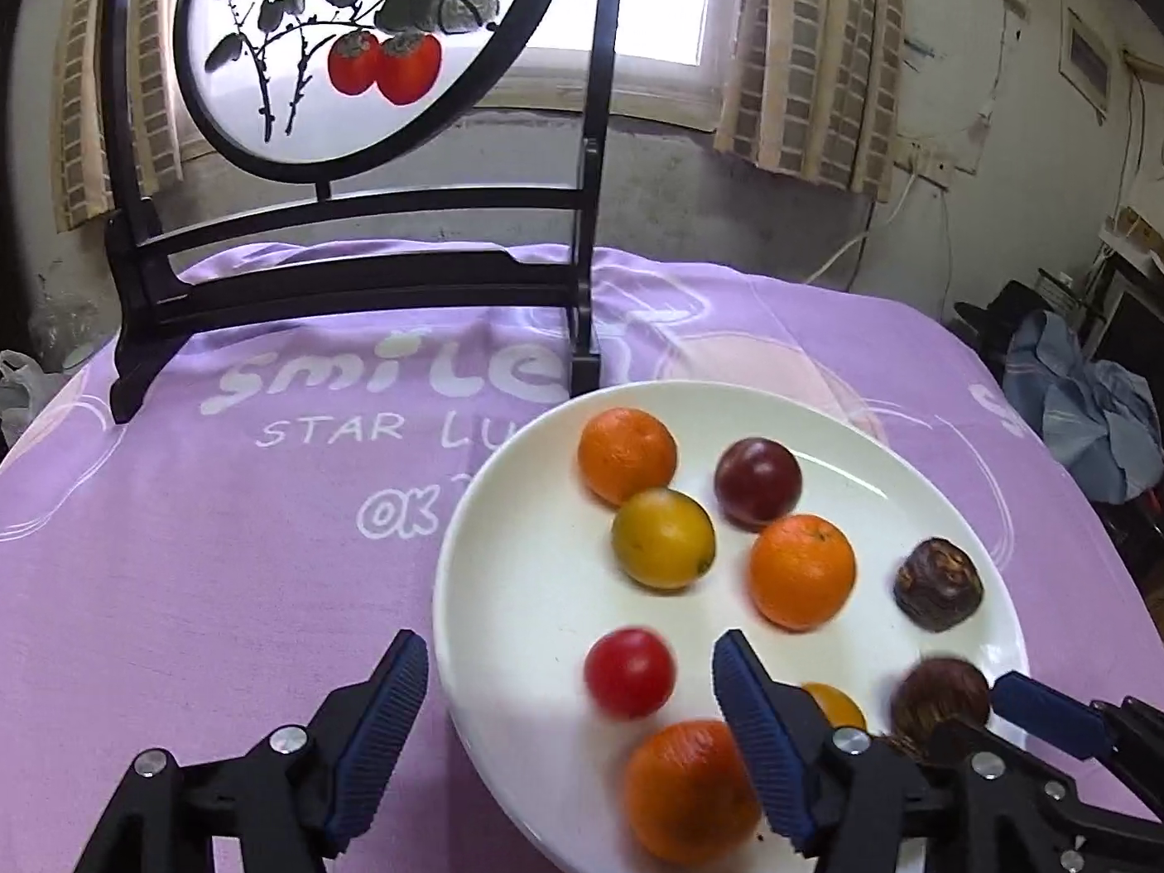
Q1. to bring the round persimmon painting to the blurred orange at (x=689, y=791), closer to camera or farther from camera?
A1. closer

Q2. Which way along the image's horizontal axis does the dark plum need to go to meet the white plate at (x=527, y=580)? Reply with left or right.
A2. left

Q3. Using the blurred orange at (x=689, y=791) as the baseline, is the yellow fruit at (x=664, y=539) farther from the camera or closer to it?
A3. farther

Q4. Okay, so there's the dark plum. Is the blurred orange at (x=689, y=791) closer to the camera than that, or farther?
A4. closer

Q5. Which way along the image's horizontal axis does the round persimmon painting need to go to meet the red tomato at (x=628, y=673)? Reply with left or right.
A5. right

